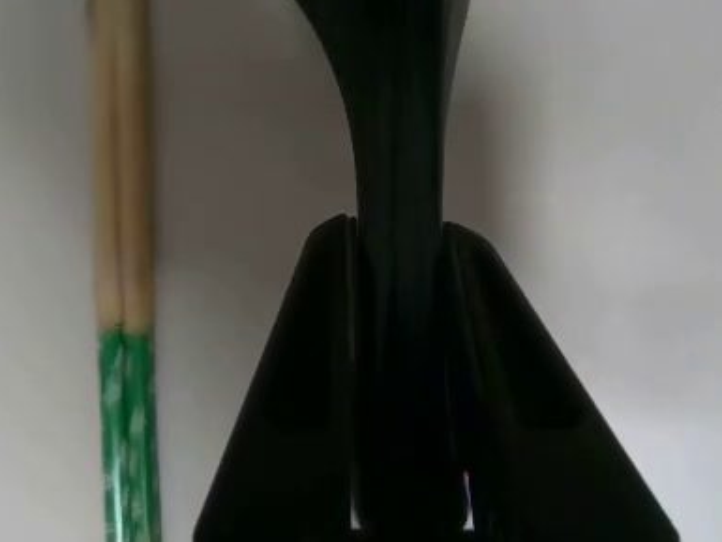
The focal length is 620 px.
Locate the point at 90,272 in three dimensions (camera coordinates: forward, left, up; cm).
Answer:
(15.6, 6.9, 0.0)

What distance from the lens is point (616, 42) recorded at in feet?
0.49

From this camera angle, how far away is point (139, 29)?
0.473ft

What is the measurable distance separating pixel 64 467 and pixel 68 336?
0.119 ft

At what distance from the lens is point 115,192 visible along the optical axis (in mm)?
149

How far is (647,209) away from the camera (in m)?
0.16

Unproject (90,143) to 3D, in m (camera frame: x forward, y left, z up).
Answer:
(0.150, 0.067, 0.032)

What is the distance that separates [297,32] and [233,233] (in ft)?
0.17

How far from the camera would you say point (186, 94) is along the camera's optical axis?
0.490ft

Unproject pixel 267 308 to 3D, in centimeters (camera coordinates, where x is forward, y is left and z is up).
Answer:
(15.9, 2.4, -1.0)

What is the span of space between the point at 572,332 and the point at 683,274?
1.27 inches

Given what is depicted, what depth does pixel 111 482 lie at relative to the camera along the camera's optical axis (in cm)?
16.0

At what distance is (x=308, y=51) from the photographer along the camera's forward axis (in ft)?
0.48

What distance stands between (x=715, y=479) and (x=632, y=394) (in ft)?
0.11

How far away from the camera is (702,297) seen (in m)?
0.16

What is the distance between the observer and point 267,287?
158mm

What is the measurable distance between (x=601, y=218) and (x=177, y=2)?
0.12 meters
